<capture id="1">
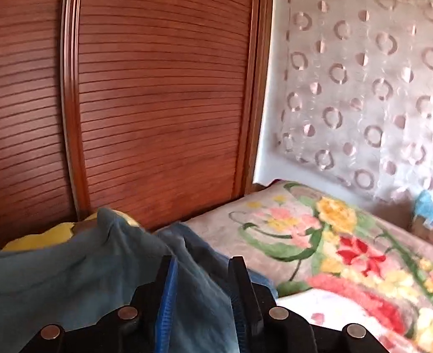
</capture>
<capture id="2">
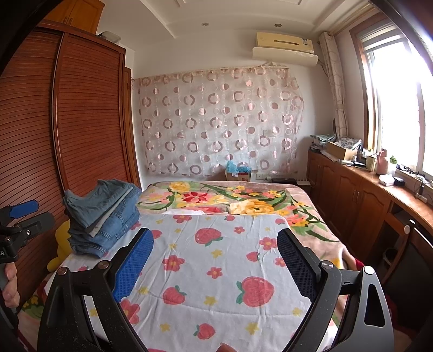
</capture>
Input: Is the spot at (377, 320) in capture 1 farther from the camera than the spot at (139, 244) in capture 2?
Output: yes
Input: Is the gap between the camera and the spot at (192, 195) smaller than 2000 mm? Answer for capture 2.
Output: yes
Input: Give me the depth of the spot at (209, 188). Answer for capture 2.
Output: 1550 mm
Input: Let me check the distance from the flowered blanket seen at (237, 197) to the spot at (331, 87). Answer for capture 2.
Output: 1882 mm
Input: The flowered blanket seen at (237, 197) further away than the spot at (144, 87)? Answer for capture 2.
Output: no
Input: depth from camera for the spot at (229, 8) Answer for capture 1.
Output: 889 mm
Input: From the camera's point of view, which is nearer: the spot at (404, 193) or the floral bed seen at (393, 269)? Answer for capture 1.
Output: the floral bed seen at (393, 269)
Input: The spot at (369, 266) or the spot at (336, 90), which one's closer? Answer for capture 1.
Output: the spot at (369, 266)
